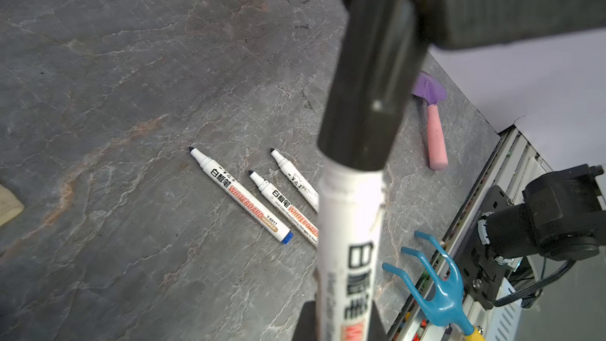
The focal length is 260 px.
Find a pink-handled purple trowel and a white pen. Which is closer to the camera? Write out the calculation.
Pink-handled purple trowel: pixel (429, 89), depth ≈ 44.4 cm
White pen: pixel (212, 168), depth ≈ 24.4 cm
Compare the depths: 24.4 < 44.4
Answer: white pen
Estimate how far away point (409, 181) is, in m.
0.367
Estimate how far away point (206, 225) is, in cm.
23.3
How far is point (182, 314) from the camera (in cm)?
20.1
